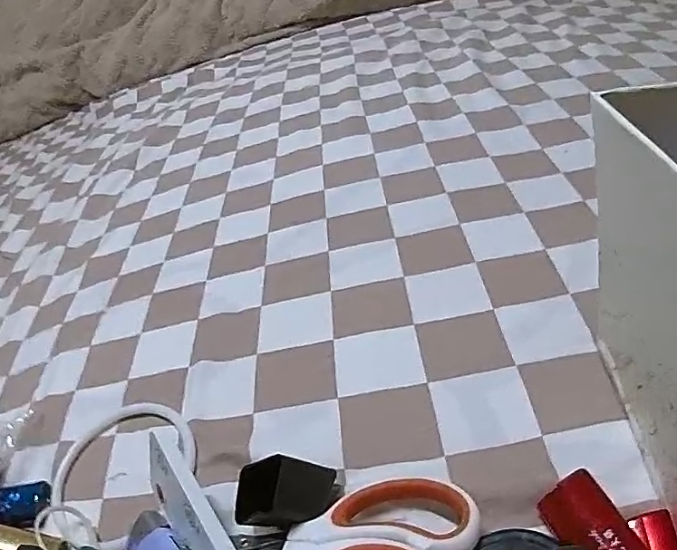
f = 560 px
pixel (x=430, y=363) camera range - 24.2 centimetres
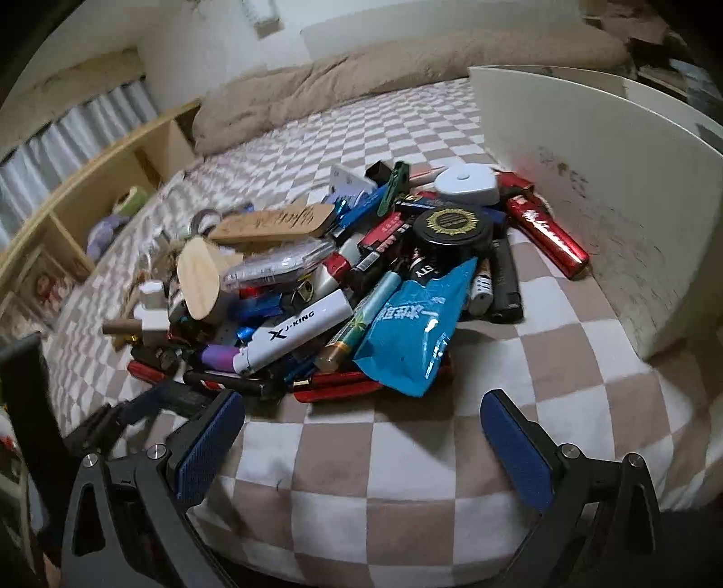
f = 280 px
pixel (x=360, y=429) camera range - 13.0 centimetres
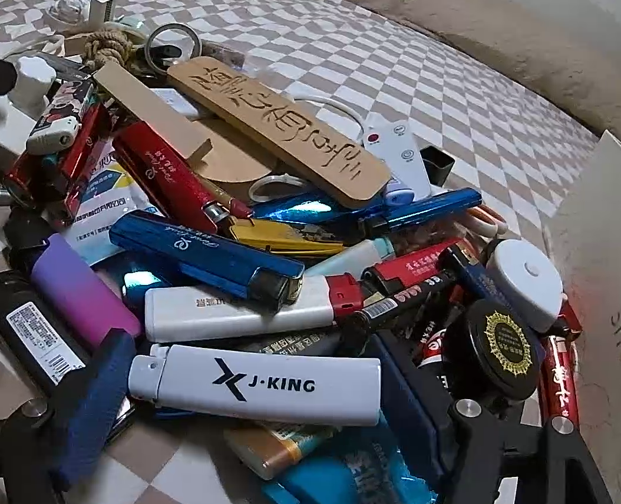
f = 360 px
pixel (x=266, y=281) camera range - 11.8 centimetres
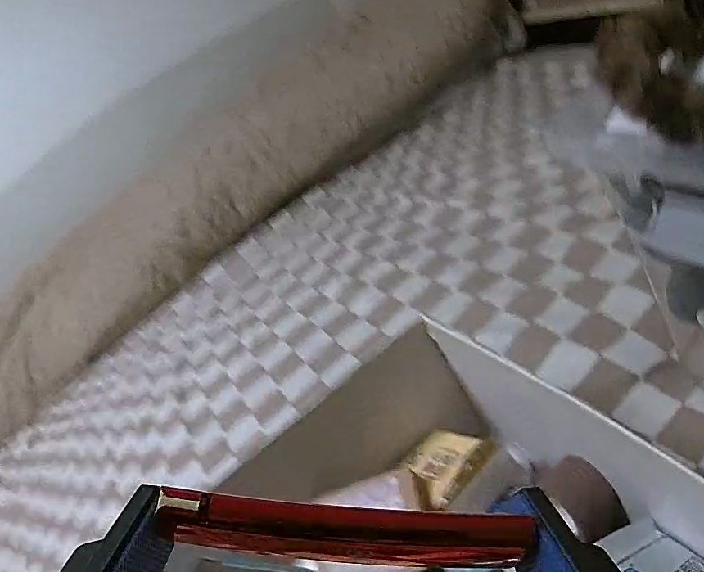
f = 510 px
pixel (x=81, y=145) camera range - 106.0 centimetres
